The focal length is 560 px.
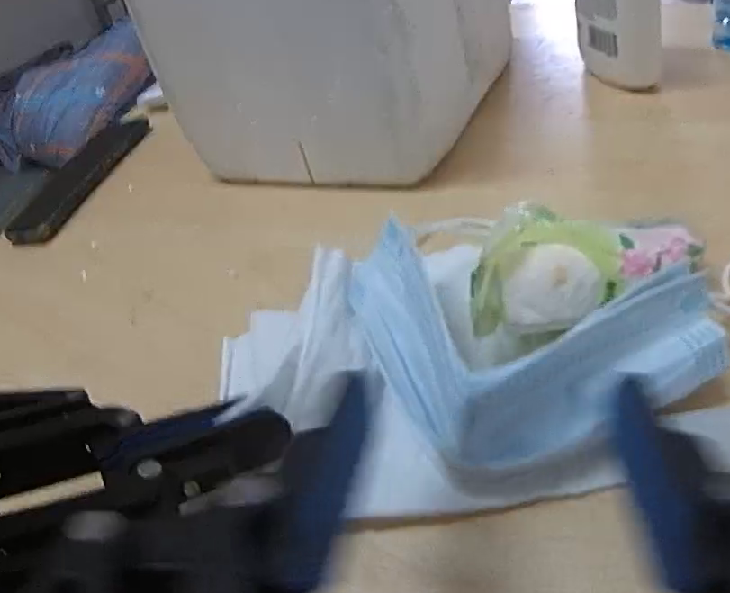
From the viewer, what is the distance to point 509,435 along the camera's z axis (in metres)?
0.146

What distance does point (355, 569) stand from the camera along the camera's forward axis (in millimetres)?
153

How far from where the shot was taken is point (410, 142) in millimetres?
259

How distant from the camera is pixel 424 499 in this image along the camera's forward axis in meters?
0.160

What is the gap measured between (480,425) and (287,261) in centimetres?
15.0

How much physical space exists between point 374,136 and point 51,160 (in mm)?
1382

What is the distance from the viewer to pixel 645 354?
13.7cm

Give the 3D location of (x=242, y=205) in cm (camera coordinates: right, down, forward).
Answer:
(-7.4, -5.2, 32.1)

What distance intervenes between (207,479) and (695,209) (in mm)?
216

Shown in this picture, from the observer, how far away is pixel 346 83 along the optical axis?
0.244m

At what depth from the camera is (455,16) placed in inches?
10.50

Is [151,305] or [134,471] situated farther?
[151,305]

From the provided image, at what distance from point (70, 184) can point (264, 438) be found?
363 millimetres

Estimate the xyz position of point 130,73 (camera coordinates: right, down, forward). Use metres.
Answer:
(-0.677, -0.581, 1.344)

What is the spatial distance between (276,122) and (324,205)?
0.052 meters

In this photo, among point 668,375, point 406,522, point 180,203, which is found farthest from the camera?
point 180,203

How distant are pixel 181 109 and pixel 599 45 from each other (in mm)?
258

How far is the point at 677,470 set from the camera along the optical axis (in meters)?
0.076

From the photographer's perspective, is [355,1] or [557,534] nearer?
[557,534]

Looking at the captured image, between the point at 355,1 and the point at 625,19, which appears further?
the point at 625,19

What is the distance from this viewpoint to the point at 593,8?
271 mm

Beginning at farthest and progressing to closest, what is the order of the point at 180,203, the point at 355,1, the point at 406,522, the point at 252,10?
the point at 180,203, the point at 252,10, the point at 355,1, the point at 406,522

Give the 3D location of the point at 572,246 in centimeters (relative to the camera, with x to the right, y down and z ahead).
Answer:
(5.9, -1.4, 14.9)
